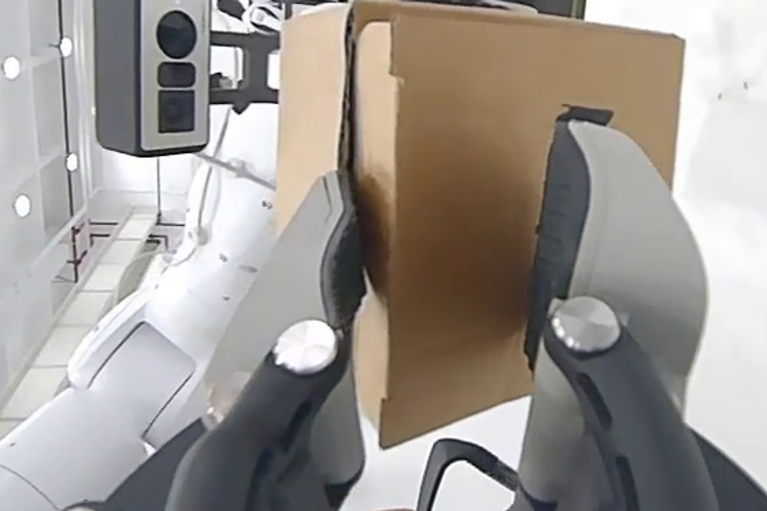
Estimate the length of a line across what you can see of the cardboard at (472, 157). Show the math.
Actual size ≈ 8.6 cm
Endpoints: (447, 424), (486, 9)
Size in pixels = √((486 - 447)² + (424 - 9)²) = 417 px
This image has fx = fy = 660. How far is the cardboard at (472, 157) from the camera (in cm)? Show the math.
Depth = focal length · actual size / size in pixels = 660 · 8.6 / 417 = 13.6 cm
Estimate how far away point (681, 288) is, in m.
0.09
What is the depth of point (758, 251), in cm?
36.2
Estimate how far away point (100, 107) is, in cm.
24.6
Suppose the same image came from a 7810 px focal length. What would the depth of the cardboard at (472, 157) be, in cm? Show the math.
Depth = focal length · actual size / size in pixels = 7810 · 8.6 / 417 = 161.1 cm
